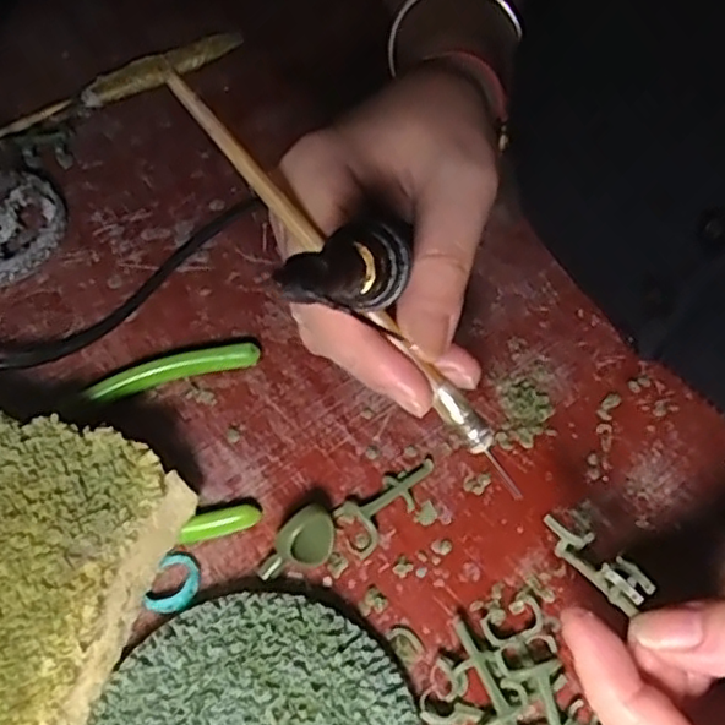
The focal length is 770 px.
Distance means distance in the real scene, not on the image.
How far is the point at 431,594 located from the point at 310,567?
0.045 meters

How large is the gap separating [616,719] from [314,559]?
0.119 metres

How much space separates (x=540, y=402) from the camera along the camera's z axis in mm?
313

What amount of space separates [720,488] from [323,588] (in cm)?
15.4

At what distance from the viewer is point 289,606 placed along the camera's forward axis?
25.4 cm

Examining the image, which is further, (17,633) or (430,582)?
(430,582)

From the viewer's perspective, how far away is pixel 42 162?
1.323 ft

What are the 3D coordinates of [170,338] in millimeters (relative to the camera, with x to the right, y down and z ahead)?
(-85, -11, 339)

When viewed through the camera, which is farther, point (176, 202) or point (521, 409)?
point (176, 202)

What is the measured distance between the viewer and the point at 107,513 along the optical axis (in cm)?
24.8

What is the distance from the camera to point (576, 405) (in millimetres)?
313

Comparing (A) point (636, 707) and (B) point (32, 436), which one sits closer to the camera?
(A) point (636, 707)

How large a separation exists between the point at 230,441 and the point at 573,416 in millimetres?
139

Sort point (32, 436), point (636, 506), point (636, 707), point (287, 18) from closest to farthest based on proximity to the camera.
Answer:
1. point (636, 707)
2. point (32, 436)
3. point (636, 506)
4. point (287, 18)

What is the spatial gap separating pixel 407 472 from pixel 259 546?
63 mm

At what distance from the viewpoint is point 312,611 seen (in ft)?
0.829

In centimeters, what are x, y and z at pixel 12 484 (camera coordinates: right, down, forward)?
(-11.4, 4.0, 25.0)

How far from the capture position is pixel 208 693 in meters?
0.237

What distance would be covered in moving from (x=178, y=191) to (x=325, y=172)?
0.577 ft

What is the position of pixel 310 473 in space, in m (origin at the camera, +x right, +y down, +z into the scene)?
(-0.020, 0.044, 0.302)

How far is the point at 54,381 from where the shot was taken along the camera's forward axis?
33.1 centimetres

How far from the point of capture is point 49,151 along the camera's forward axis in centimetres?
40.5

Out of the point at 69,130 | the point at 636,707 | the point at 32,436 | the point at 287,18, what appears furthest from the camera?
the point at 287,18
